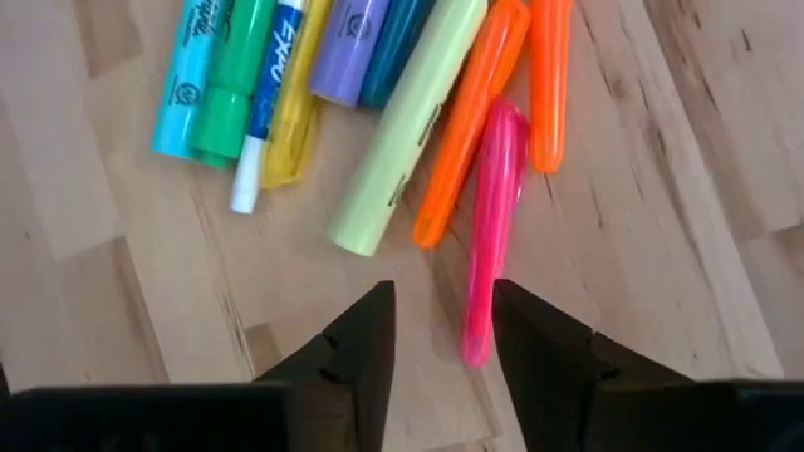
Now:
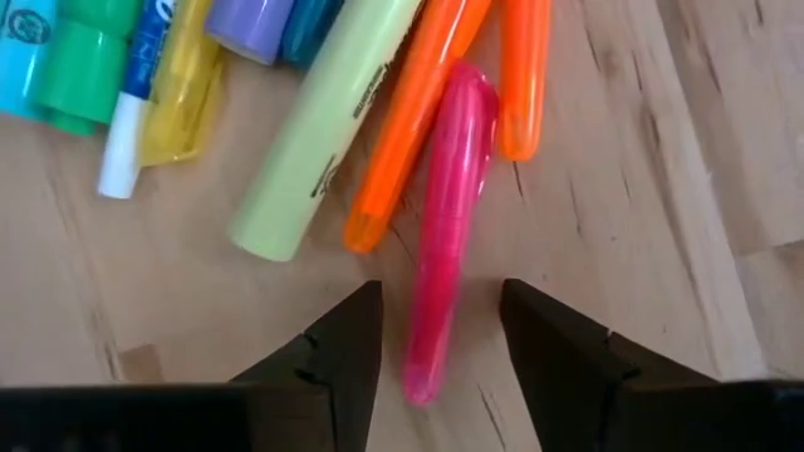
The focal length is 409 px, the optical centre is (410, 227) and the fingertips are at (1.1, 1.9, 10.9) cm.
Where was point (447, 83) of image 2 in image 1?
[488, 116]
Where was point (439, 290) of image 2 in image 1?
[485, 277]
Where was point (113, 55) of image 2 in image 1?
[241, 109]
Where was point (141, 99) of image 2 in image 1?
[261, 140]
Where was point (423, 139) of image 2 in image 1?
[471, 160]
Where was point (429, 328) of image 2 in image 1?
[479, 307]
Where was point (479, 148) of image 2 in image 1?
[515, 165]
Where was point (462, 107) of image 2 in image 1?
[501, 134]
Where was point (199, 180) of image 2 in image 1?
[301, 198]
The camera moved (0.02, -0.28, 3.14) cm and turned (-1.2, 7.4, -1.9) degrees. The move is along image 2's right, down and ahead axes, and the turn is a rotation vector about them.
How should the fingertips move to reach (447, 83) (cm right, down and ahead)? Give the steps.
Same point in image 1: (488, 116)
Lens distortion: small
With the camera's turn undone = (488, 116) rotated by (1.2, -7.4, 1.9) degrees = (438, 110)
Disparity in y = 110 - 83 = 27 px
Pixels from centre = 110 - 227 = -117 px
Depth = (focal length × move down - pixels from centre × move ahead) / disparity = (409 × (-0.28) - (-117) × 3.14) / 27 = (-114.52 - (-367.38)) / 27 = 252.86 / 27 = 9.4 cm
Right of the camera = (x - centre x) × depth / focal length = (447 - 410) × 9.4 / 409 = 0.9 cm
Down from the camera = (y - centre y) × depth / focal length = (83 - 227) × 9.4 / 409 = -3.3 cm
From the fingertips = (right, down, depth) - fingertips = (0.9, -3.3, 9.4) - (1.1, 1.9, 10.9) = (-0.2, -5.2, -1.5) cm
Between the fingers? no
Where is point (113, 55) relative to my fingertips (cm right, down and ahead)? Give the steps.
Same point in image 1: (241, 109)
Lens distortion: small
With the camera's turn undone = (241, 109) rotated by (1.2, -7.4, 1.9) degrees = (178, 85)
Disparity in x = 178 - 113 = 65 px
Pixels from centre = 178 - 410 = -232 px
Depth = (focal length × move right - pixels from centre × move ahead) / disparity = (409 × 0.02 - (-232) × 3.14) / 65 = (8.18 - (-728.48)) / 65 = 736.66 / 65 = 11.3 cm
Right of the camera = (x - centre x) × depth / focal length = (113 - 410) × 11.3 / 409 = -8.2 cm
Down from the camera = (y - centre y) × depth / focal length = (55 - 227) × 11.3 / 409 = -4.8 cm
From the fingertips = (right, down, depth) - fingertips = (-8.2, -4.8, 11.3) - (1.1, 1.9, 10.9) = (-9.3, -6.7, 0.4) cm
Between the fingers? no
